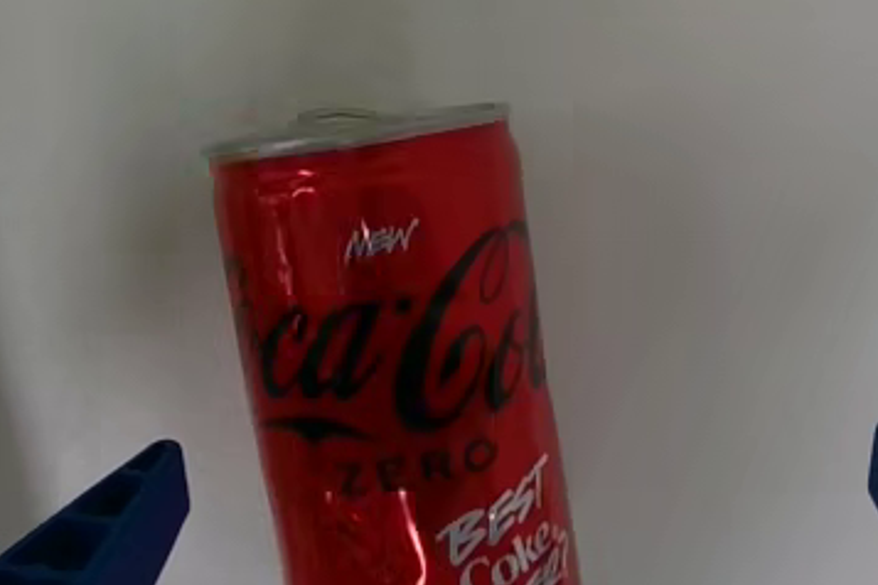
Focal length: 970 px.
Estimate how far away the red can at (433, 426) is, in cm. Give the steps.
Physical size ≈ 4.8 cm
Opposite edges: (262, 451), (551, 409)
Size in the image = √((551 - 262)² + (451 - 409)²) = 292 px
Distance from the camera = focal length · physical size / size in the image = 970 · 4.8 / 292 = 15.9 cm
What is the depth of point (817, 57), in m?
0.220
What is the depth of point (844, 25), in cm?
22.1
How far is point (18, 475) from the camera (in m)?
0.182
